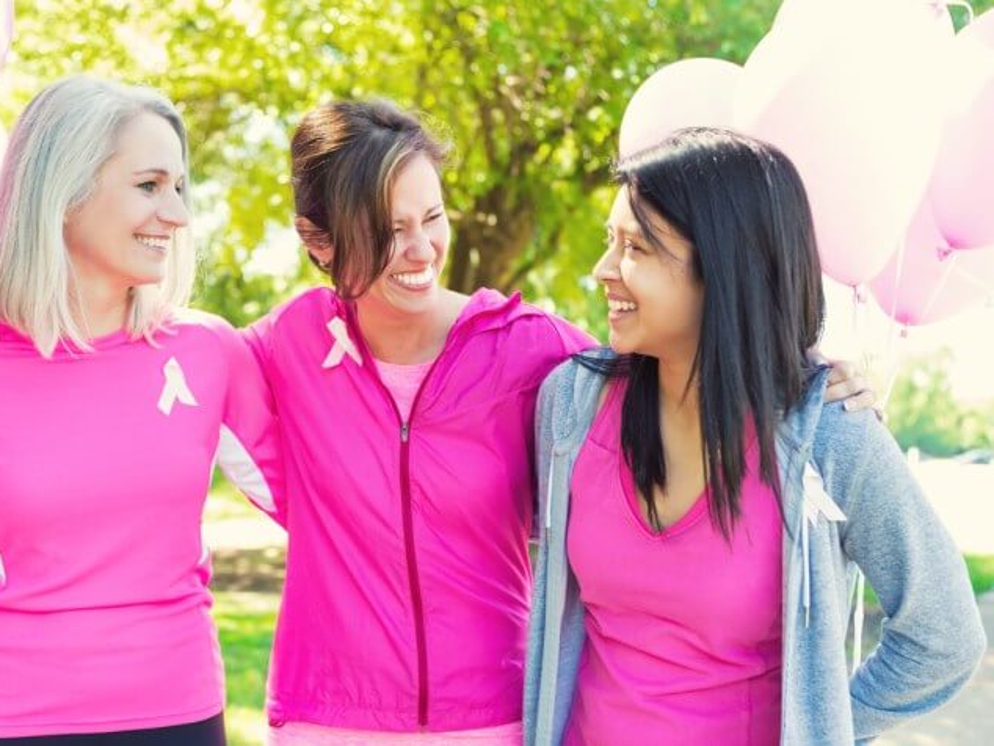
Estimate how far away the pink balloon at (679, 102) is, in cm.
300.6
